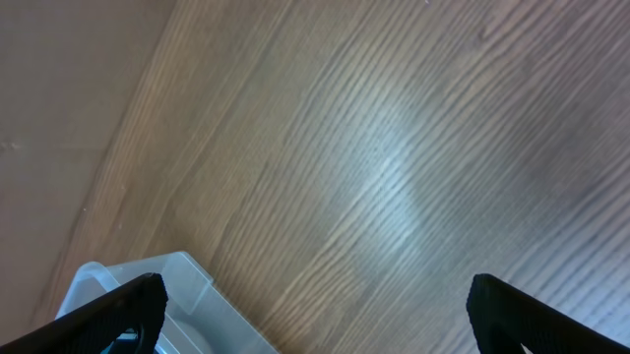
Is the camera closer to the spot at pixel column 354, row 311 than to the spot at pixel column 220, row 197? (yes/no)
yes
Given 90 cm, is the spot at pixel column 275, row 323 nearer the camera than that? (yes/no)
yes
How much distance separates the camera from the spot at pixel column 109, row 18 in centimetres? Reply in plain English.
Relative to the camera, the spot at pixel column 109, row 18 sits at a depth of 40.8 cm.
Who's closer to the camera, the spot at pixel column 85, row 65 or the spot at pixel column 489, row 271? Reply in plain English.
For the spot at pixel column 85, row 65 versus the spot at pixel column 489, row 271, closer to the camera is the spot at pixel column 489, row 271.
What's the straight distance from the spot at pixel column 85, row 65 over to the spot at pixel column 275, row 323 in centimetres? Reply in plain English.
The spot at pixel column 275, row 323 lies at a distance from the spot at pixel column 85, row 65 of about 42.6 cm.
How far apart are the spot at pixel column 354, row 311 and the spot at pixel column 220, row 197 in real space, point to point in centimetres? Reply in plain English.
The 3D distance between the spot at pixel column 354, row 311 and the spot at pixel column 220, row 197 comes to 22.8 cm.
